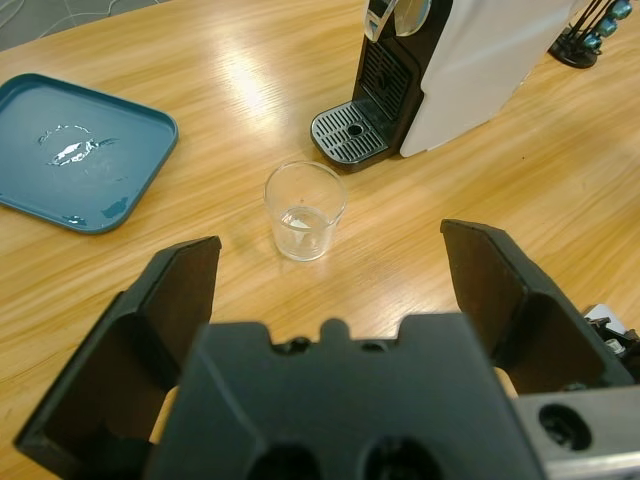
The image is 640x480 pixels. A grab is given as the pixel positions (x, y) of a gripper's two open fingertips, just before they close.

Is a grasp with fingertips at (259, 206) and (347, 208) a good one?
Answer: Yes

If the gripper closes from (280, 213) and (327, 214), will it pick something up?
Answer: No

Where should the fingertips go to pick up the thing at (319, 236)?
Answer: [[256, 201], [350, 211]]

